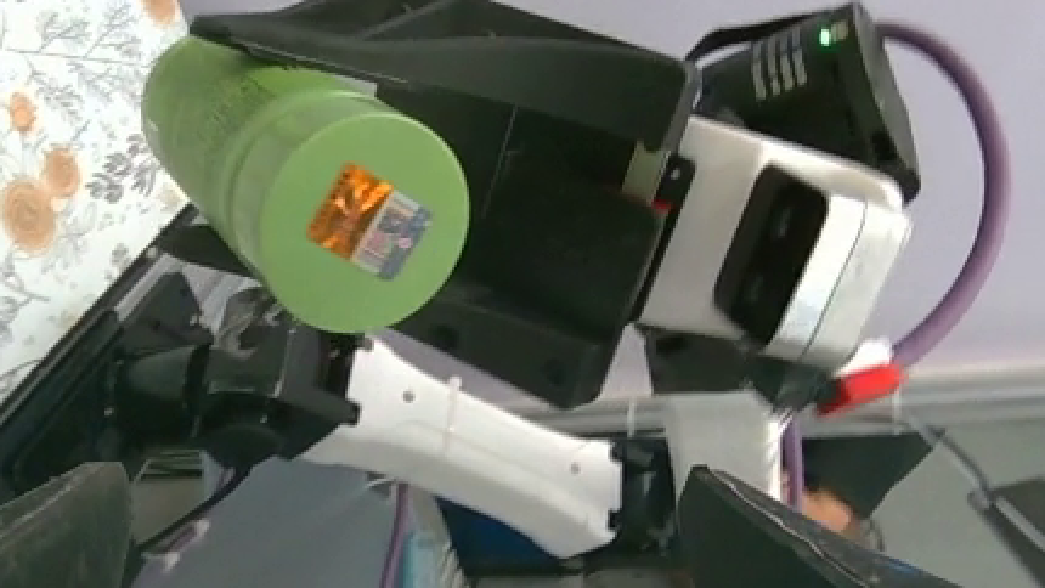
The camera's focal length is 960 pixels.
The green pill bottle width?
4.4 cm
What's the camera's distance to the green pill bottle?
19.7 cm
